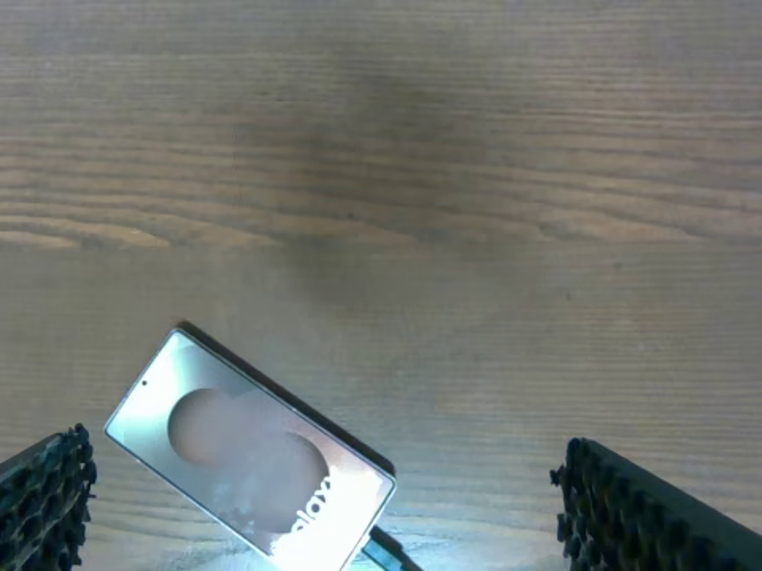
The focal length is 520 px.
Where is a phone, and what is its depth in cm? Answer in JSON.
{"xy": [248, 452], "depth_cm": 30.1}
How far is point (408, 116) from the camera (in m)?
0.350
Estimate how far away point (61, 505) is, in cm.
8.5
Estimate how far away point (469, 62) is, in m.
0.356
